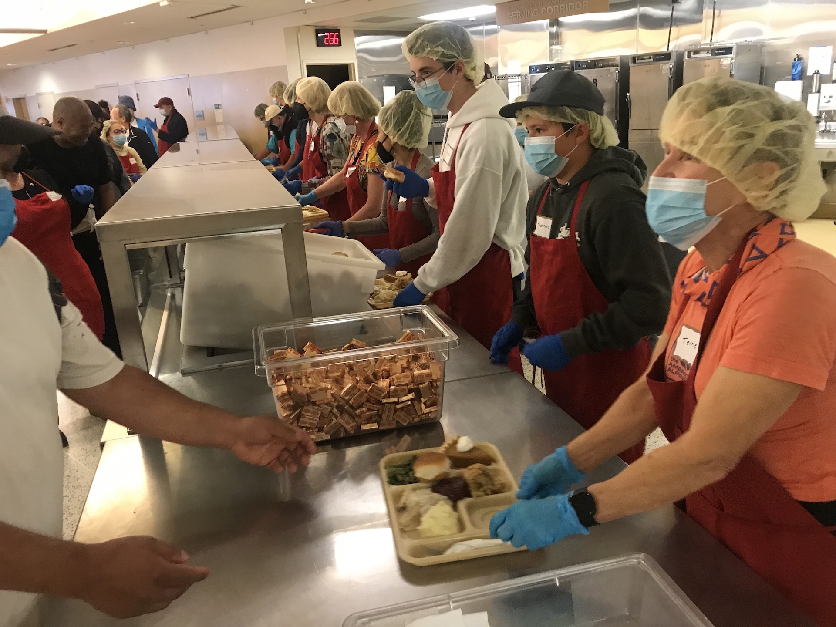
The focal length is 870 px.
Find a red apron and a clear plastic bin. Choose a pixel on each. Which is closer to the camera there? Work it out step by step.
Red apron: pixel (564, 313), depth ≈ 225.5 cm
Clear plastic bin: pixel (357, 370), depth ≈ 182.5 cm
Compare the depths: 182.5 < 225.5
Closer to the camera: clear plastic bin
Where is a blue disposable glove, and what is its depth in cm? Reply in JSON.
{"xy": [537, 522], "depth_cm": 144.4}
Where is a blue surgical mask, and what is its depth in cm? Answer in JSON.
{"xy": [679, 210], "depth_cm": 157.0}
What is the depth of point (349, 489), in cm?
167.9
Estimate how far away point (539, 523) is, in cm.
144.5
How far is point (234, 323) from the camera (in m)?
2.283
